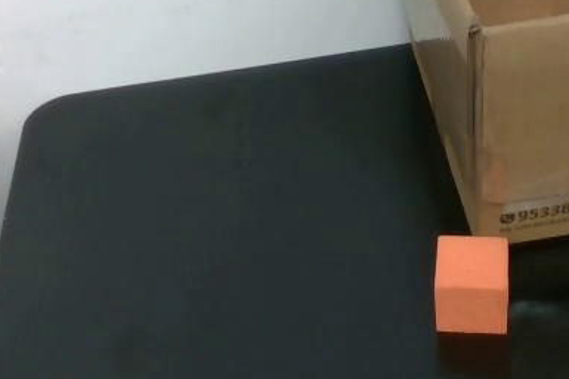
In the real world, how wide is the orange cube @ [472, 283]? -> 37 mm
